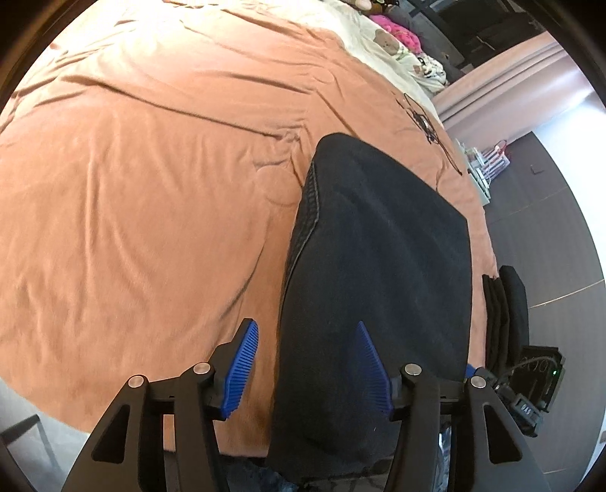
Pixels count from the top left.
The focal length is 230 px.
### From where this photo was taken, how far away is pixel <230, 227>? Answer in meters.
About 0.169 meters.

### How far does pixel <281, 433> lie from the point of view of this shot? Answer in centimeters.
About 9.6 centimeters.

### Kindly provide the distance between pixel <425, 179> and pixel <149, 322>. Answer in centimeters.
About 50.7 centimeters.

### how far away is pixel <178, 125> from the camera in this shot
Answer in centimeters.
About 17.1 centimeters.

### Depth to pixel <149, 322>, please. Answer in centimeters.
About 11.7 centimeters.

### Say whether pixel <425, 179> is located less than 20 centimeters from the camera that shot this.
No.

